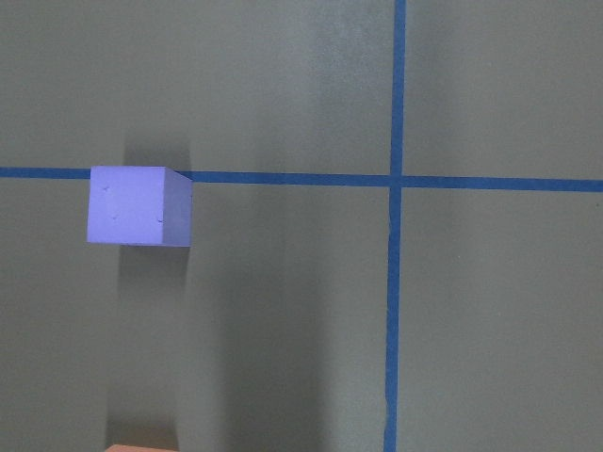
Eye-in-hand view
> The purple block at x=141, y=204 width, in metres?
I'd estimate 0.081 m.
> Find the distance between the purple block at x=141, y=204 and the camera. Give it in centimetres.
I'd say 33.6 cm.
